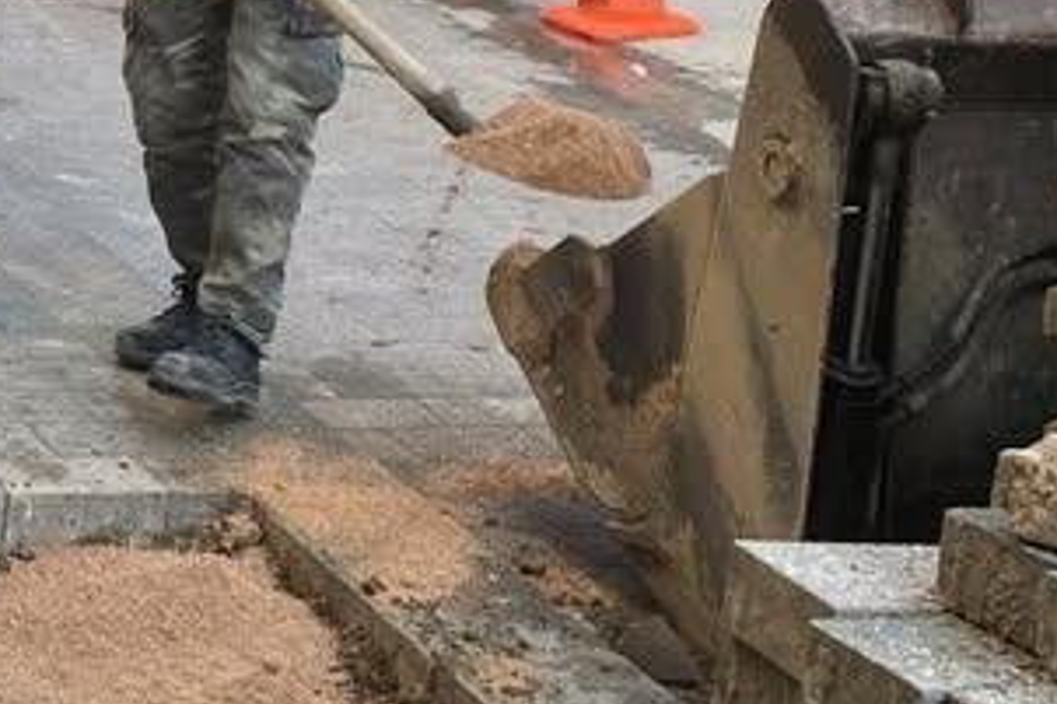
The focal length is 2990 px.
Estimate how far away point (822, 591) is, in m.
2.87
